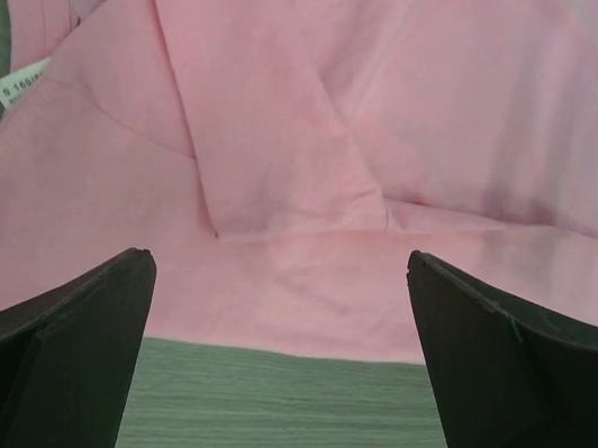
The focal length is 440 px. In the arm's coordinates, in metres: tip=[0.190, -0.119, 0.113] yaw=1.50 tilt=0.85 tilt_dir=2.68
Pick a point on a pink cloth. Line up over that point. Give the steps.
Pink cloth: at (282, 115)
Going straight down, the gripper lands at: (207, 224)
Error right in the image ~ 0.044 m
Error up in the image ~ 0.061 m
Image right, in the arm's axes = (cos(yaw), sin(yaw)) = (cos(1.50), sin(1.50)) = (0.071, 0.997)
Image up, in the arm's axes = (-sin(yaw), cos(yaw)) = (-0.997, 0.071)
Move = error right * image right + error up * image up = 0.044 * (0.071, 0.997) + 0.061 * (-0.997, 0.071) = (-0.058, 0.048) m
Goal = tip + move = (0.190, -0.119) + (-0.058, 0.048) = (0.132, -0.071) m
Length of the move = sqrt((-0.058)**2 + 0.048**2) = 0.075 m
Already lined up (within 0.02 m)? 0.075 >= 0.02, so no
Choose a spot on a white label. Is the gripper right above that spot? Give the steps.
White label: at (10, 87)
Going straight down, the gripper lands at: (207, 224)
Error right in the image ~ -0.090 m
Error up in the image ~ 0.069 m
Image right, in the arm's axes = (cos(yaw), sin(yaw)) = (cos(1.50), sin(1.50)) = (0.071, 0.997)
Image up, in the arm's axes = (-sin(yaw), cos(yaw)) = (-0.997, 0.071)
Move = error right * image right + error up * image up = -0.090 * (0.071, 0.997) + 0.069 * (-0.997, 0.071) = (-0.075, -0.085) m
Goal = tip + move = (0.190, -0.119) + (-0.075, -0.085) = (0.115, -0.204) m
Length of the move = sqrt((-0.075)**2 + (-0.085)**2) = 0.113 m
Lined up (within 0.02 m)? 0.113 >= 0.02, so no
